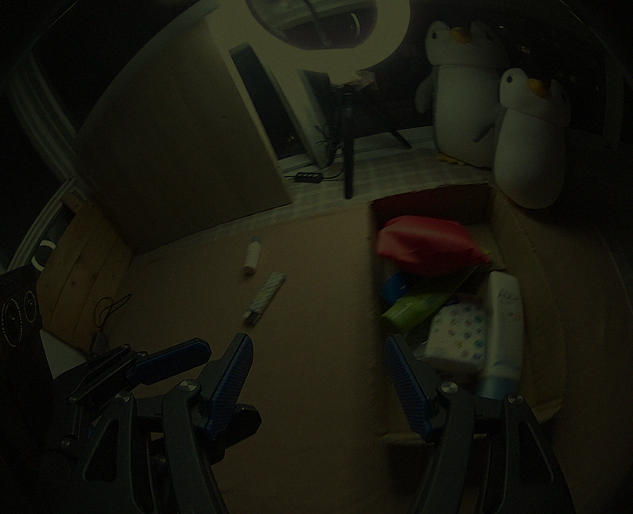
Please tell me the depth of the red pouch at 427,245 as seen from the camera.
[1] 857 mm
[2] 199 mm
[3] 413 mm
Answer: 2
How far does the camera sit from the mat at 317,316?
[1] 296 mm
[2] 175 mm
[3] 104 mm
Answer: 1
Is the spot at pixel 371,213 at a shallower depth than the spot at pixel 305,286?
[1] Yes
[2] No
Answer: 1
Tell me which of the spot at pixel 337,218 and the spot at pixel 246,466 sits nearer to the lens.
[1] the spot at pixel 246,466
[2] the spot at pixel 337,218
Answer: 1
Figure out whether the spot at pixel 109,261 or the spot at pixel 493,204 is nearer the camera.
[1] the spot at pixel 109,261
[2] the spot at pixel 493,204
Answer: 2
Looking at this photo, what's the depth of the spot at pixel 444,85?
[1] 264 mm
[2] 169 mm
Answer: 1
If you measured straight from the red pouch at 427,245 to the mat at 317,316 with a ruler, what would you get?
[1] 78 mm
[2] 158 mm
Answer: 2
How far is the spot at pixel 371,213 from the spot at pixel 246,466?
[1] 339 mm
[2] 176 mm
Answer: 1
